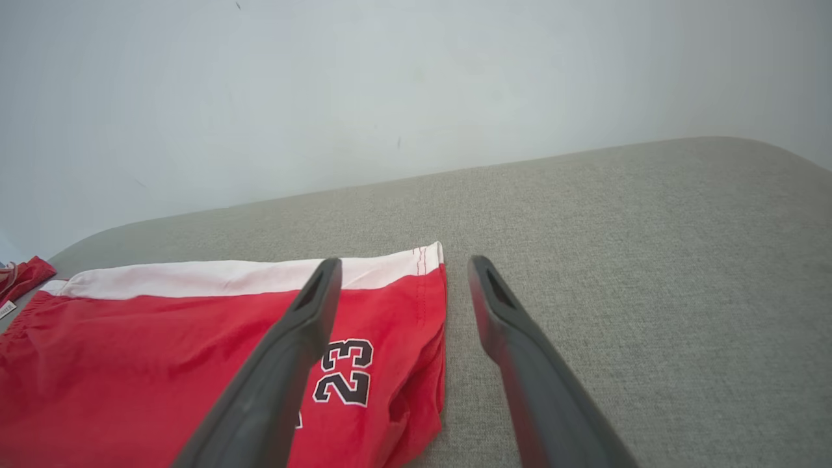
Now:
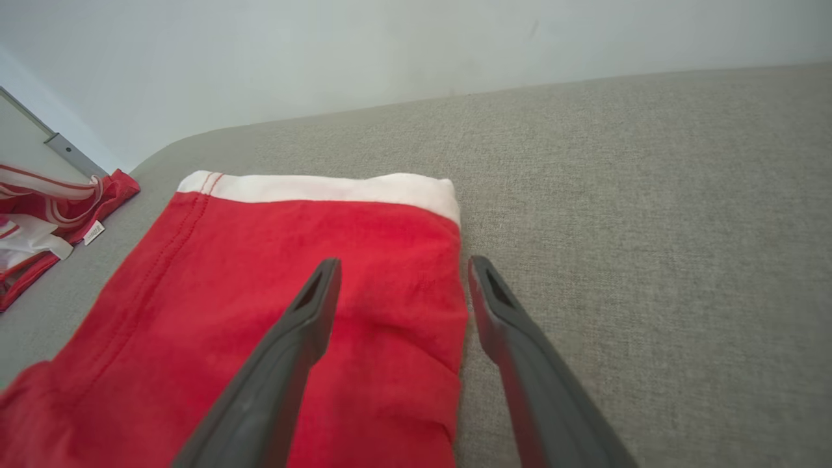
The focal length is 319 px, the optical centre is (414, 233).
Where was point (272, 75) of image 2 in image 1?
[196, 175]
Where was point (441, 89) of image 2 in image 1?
[338, 184]
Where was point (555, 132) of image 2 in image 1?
[387, 207]
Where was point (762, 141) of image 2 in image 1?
[495, 202]
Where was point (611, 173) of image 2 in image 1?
[409, 228]
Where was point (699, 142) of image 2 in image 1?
[462, 206]
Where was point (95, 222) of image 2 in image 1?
[6, 302]
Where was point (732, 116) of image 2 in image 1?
[486, 190]
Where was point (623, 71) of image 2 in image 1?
[463, 167]
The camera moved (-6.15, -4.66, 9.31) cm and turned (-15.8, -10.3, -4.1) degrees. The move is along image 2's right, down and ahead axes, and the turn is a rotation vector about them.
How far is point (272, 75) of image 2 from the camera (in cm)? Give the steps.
Same point in image 1: (196, 175)
Lens distortion: small
Without the rotation = (196, 175) rotated by (15.8, 10.3, 4.1) degrees = (264, 74)
Parallax in x = 264 - 272 = -8 px, too small to triangulate
Estimated depth ~ 51.4 cm
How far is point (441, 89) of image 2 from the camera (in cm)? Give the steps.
Same point in image 1: (338, 184)
Lens distortion: small
Without the rotation = (338, 184) rotated by (15.8, 10.3, 4.1) degrees = (400, 86)
Parallax in x = 400 - 441 = -41 px
Pixels from centre = 400 - 414 = -14 px
Depth = (focal length * move right - pixels from centre * move ahead) / parallax = (319 * (-6.15) - (-14) * 9.31) / (-41) = (-1961.85 - (-130.34)) / (-41) = -1831.51 / (-41) = 44.7 cm
